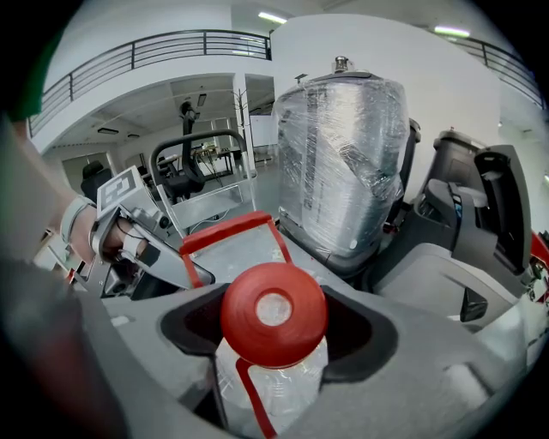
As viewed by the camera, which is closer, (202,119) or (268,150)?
(268,150)

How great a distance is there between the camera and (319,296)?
0.266ft

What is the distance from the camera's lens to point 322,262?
0.708m

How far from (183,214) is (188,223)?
2.33 inches

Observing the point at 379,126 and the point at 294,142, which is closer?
the point at 379,126

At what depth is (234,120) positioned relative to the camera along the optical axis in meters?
6.063

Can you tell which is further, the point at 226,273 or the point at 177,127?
the point at 177,127

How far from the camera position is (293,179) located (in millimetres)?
711

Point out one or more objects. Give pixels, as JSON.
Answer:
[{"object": "red carrying handle", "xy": [225, 236]}]

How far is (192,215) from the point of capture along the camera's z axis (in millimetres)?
642

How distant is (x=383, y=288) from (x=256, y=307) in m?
0.669

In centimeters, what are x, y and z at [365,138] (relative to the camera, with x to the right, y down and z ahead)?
(33.2, -30.9, 36.1)

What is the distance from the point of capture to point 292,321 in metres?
0.072

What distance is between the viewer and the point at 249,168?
73.6 centimetres

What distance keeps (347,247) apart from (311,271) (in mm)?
227

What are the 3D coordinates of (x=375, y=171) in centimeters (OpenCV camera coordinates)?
(38.4, -20.0, 39.8)

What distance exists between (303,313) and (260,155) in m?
4.181

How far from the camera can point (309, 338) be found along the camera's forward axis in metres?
0.066
